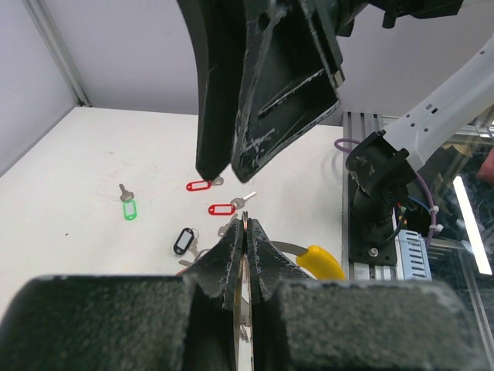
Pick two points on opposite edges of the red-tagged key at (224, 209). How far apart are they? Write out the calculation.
Actual span ≈ 4.7 cm
Edge pixels: (208, 209), (235, 209)
Apparent span = 235 - 208 = 27 px
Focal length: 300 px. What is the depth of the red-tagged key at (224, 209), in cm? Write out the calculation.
Depth = focal length × actual span / apparent span = 300 × 4.7 / 27 = 52.2 cm
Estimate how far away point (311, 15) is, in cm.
15.6
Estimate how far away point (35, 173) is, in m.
0.64
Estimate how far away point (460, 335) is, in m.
0.03
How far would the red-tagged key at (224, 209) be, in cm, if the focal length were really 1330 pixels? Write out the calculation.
Depth = focal length × actual span / apparent span = 1330 × 4.7 / 27 = 231.5 cm
